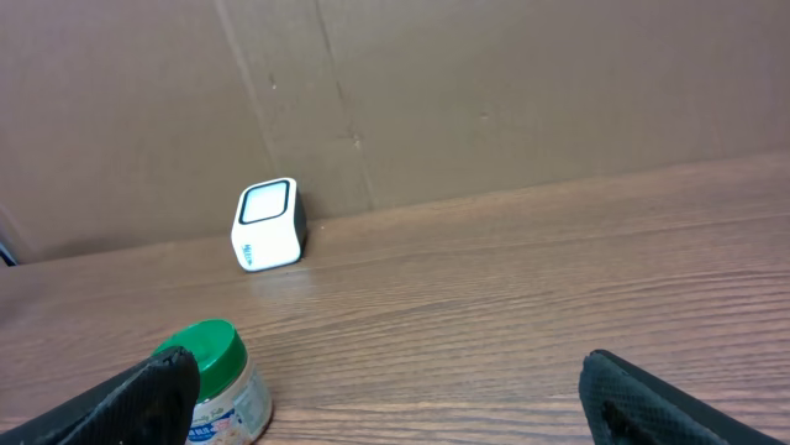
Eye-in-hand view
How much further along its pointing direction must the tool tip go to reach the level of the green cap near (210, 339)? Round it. 0.16 metres
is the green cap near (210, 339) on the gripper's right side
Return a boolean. false
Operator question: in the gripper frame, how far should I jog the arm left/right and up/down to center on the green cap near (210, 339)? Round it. 0.13 metres to the left, 0.13 metres down
